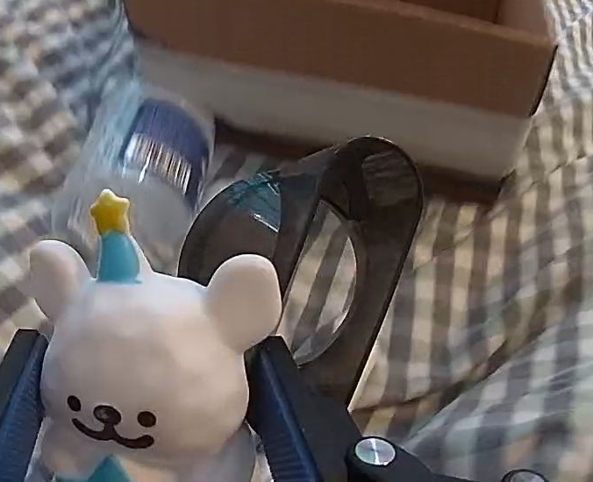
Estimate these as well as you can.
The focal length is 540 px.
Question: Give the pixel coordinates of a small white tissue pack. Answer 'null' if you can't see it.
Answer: null

Question: i need the depth for the spot at (234, 160)
Answer: around 29.6 cm

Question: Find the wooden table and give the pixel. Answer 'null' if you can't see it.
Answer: null

Question: What depth does the camera see the spot at (263, 272) at?
Answer: around 10.2 cm

Question: Which has the larger depth value, the white bear toy at pixel (151, 372) or the spot at (495, 274)? Answer 'null' if you can't see it.
Answer: the spot at (495, 274)

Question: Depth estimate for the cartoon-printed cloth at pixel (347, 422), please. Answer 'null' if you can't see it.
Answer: null

